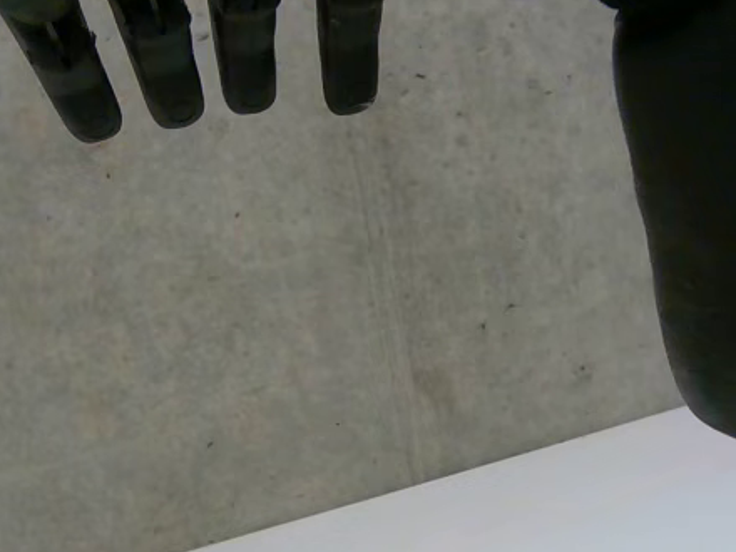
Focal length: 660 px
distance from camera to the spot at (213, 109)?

64.2 centimetres

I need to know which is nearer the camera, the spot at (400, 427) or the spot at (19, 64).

The spot at (19, 64)

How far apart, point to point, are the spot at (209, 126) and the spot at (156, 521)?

39.2 centimetres

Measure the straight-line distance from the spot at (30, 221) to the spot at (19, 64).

14.1 centimetres

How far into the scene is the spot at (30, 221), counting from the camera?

60.4 centimetres

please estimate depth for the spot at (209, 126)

64.2 centimetres

